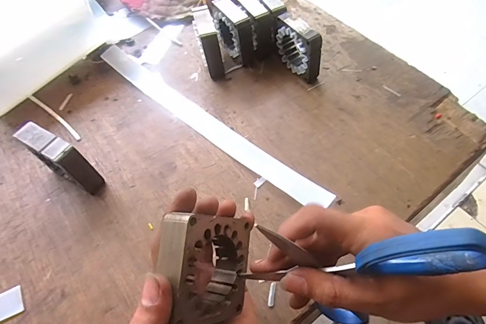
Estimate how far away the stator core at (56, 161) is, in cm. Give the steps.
Opposite edges: (24, 125), (100, 190)
Physical span ~ 11.3 cm
Span in the image = sqrt((100 - 24)**2 + (190 - 125)**2) = 100 px
Focal length ~ 340 px
Distance = focal length * physical span / span in the image = 340 * 11.3 / 100 = 38.4 cm
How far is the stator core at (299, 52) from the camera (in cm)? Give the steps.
Opposite edges: (278, 16), (313, 83)
Physical span ~ 10.6 cm
Span in the image = sqrt((313 - 278)**2 + (83 - 16)**2) = 76 px
Distance = focal length * physical span / span in the image = 340 * 10.6 / 76 = 47.4 cm
